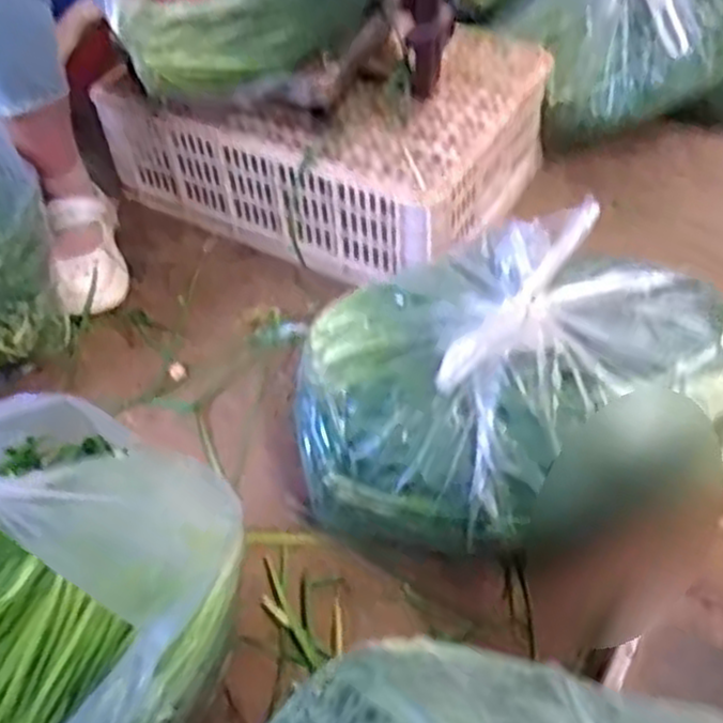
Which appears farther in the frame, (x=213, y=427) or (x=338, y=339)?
(x=213, y=427)

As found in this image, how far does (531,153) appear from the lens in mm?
1284

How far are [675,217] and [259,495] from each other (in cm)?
71.6

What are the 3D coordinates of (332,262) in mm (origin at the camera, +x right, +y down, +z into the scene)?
(-41, -135, 1167)

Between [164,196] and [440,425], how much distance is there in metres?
0.65

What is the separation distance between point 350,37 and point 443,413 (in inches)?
23.38

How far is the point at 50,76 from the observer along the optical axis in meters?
1.08

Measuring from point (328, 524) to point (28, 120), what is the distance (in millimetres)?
657

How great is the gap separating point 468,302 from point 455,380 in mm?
154

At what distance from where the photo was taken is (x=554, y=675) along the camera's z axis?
0.49 m

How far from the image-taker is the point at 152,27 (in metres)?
0.94

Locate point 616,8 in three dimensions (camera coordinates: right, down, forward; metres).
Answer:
(0.361, -0.500, 1.204)

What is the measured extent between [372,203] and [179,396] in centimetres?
34.8

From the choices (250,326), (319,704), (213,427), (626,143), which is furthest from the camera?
(626,143)

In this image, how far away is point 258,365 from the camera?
3.609 feet

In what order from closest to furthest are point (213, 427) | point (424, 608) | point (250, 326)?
1. point (424, 608)
2. point (213, 427)
3. point (250, 326)

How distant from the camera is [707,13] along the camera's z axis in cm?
116.9

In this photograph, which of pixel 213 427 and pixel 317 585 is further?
pixel 213 427

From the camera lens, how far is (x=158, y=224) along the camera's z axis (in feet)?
4.18

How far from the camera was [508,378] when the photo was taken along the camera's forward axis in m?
0.84

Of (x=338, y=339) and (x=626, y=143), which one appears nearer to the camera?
(x=338, y=339)

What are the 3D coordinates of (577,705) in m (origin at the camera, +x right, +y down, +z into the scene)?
(0.119, 0.190, 0.465)

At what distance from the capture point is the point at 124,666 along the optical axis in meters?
0.54
